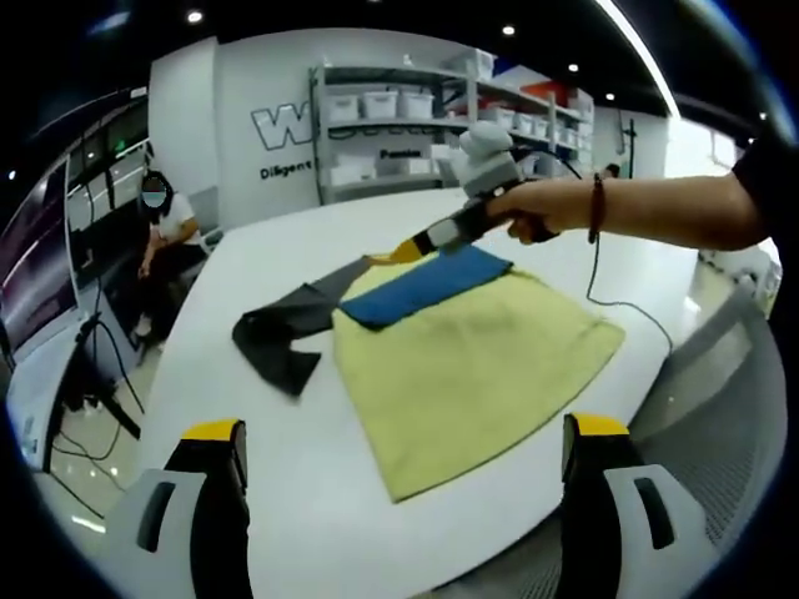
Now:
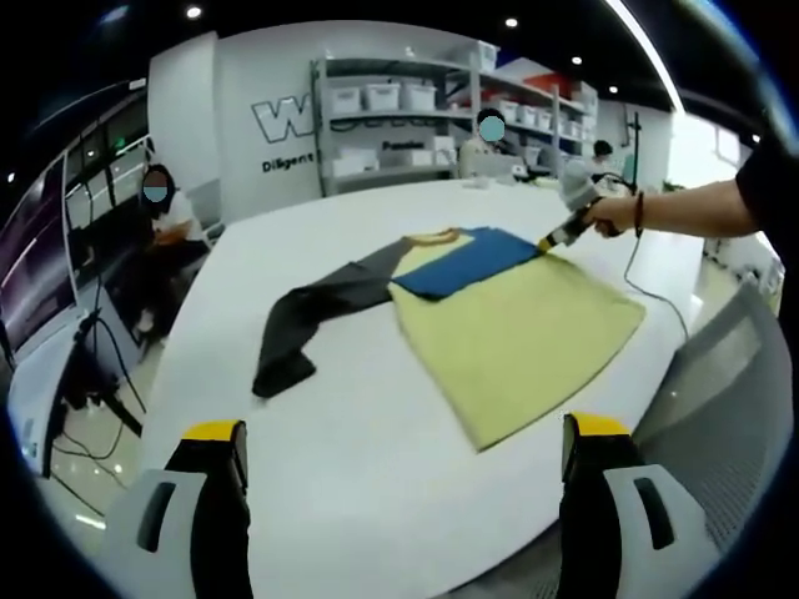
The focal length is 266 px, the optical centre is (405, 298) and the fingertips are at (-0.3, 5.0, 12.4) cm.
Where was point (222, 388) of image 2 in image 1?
[215, 393]
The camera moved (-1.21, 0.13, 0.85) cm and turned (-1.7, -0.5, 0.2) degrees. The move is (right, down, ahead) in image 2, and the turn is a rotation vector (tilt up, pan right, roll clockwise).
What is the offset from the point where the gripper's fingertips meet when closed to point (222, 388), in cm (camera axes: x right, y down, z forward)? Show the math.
Match in image 1: (215, 393)
Lens distortion: too large to triangulate
Depth by eye ≈ 24.0 cm
Right of the camera ≈ -21.0 cm
Down from the camera ≈ 10.4 cm
From the fingertips = (right, down, depth) - fingertips = (-21.0, 10.4, 24.0) - (-0.3, 5.0, 12.4) = (-20.7, 5.4, 11.6) cm
Between the fingers? no
